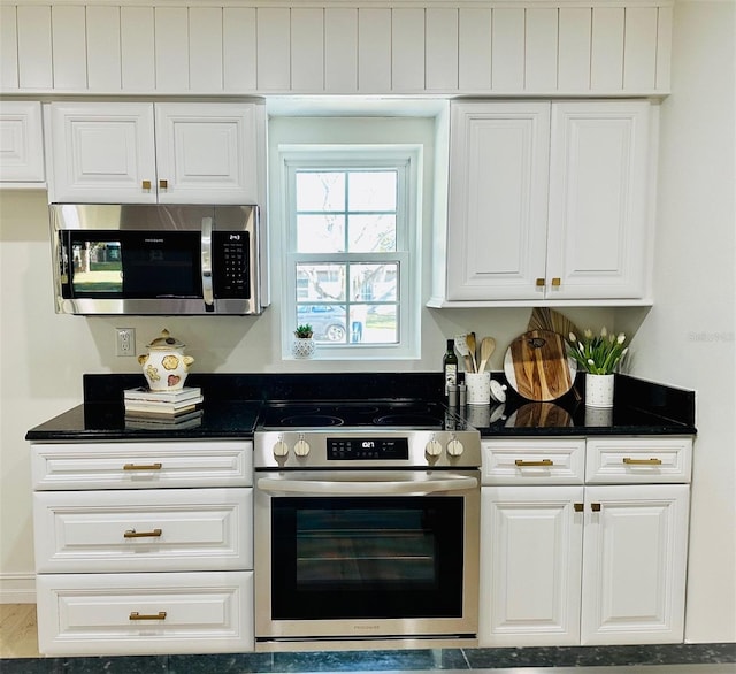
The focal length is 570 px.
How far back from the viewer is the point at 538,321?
2.72 meters

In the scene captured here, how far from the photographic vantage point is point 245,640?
2.10 m

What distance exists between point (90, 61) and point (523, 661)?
2491 millimetres

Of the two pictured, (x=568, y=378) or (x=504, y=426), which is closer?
(x=504, y=426)

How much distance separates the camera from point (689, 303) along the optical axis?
85.0 inches

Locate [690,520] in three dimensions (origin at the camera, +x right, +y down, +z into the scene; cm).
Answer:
(122, 69, 215)

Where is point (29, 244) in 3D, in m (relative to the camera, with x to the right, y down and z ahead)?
(-1.54, -0.42, 2.59)

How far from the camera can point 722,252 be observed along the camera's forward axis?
1986mm

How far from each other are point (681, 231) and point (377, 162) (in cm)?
135

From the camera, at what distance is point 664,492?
7.02ft

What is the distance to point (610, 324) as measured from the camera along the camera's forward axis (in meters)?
2.75

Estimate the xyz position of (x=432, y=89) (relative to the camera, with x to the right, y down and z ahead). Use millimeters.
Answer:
(259, -989, 2275)

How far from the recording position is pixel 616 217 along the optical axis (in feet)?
7.73

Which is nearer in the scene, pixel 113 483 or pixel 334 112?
pixel 113 483

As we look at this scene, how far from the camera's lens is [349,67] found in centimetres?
226

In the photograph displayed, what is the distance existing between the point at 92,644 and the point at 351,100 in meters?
2.32

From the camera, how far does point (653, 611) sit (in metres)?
2.17

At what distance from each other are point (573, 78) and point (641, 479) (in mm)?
1585

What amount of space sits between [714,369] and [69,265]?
2439 millimetres

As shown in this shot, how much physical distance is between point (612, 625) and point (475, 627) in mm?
537
